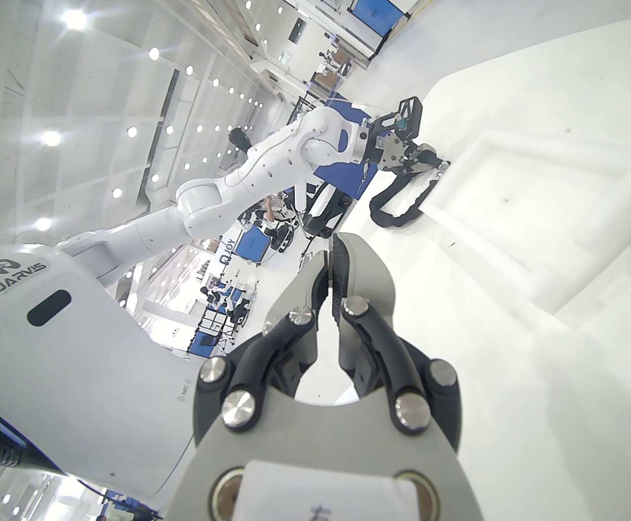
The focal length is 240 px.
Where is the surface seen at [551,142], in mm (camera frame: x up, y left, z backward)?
(137, -304, -284)

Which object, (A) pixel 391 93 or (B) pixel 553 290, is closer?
(B) pixel 553 290

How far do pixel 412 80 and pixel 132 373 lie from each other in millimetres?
3470

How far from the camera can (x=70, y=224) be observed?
345.0 centimetres

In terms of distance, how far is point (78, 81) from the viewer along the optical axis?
267.3 centimetres

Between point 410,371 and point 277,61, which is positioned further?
point 277,61

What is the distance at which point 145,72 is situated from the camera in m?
3.58

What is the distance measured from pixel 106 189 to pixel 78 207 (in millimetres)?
555

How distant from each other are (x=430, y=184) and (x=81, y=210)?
5028 millimetres

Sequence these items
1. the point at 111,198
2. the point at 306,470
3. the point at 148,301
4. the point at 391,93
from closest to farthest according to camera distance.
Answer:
1. the point at 306,470
2. the point at 391,93
3. the point at 111,198
4. the point at 148,301

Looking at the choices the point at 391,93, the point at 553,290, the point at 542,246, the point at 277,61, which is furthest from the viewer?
the point at 277,61

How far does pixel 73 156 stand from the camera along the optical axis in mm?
3077

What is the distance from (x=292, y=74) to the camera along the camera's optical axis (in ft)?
20.48

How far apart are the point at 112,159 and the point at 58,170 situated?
0.91 m

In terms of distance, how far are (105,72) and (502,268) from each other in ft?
15.66

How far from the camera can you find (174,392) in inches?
14.97

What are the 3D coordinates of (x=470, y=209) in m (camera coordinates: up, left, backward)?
(0.061, -0.236, -0.356)

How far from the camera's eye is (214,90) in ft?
17.87

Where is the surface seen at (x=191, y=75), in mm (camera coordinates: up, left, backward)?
(3516, 2507, -4580)

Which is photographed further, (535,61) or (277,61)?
(277,61)

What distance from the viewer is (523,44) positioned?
129.5 cm

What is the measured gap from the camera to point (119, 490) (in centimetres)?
29.5

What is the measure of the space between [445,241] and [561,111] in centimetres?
23.2
